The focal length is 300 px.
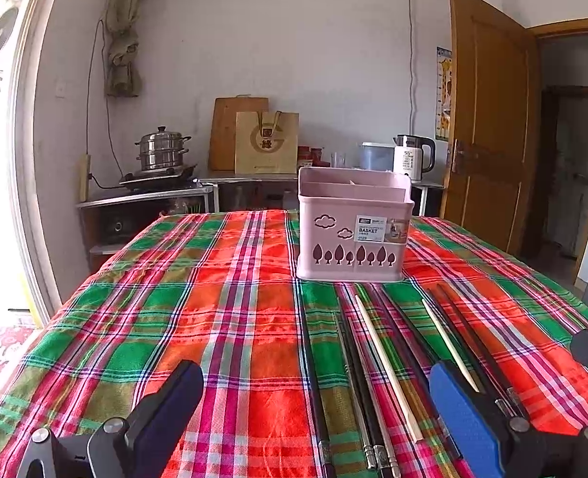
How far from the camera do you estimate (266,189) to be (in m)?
1.622

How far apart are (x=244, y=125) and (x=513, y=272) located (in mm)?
1290

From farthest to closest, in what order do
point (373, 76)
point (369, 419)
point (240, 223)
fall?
point (373, 76), point (240, 223), point (369, 419)

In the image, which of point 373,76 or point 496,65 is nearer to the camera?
point 496,65

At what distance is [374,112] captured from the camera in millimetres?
1649

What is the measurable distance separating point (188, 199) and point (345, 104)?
1040mm

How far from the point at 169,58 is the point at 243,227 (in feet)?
5.015

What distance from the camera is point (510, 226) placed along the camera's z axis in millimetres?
1549

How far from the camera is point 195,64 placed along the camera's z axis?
1481 millimetres

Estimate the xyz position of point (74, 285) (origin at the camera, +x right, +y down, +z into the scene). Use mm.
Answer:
(-1101, 184, 1163)

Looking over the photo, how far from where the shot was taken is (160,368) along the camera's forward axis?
215 millimetres

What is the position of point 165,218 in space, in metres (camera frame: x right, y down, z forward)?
(-0.314, -0.058, 0.679)

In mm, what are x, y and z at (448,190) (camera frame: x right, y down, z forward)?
(788, -273, 1369)

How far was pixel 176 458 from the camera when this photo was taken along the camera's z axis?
136 millimetres

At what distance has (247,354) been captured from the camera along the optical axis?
0.241 meters

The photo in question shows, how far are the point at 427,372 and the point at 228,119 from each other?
5.403 ft

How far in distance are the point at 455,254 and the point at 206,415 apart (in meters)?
0.487

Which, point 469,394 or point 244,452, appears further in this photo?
point 244,452

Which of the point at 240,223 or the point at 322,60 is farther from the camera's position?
the point at 322,60

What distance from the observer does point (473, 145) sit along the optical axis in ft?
4.303

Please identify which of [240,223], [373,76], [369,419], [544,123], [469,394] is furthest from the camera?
[544,123]

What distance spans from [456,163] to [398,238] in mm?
1255

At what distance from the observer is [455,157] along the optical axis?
4.311 ft
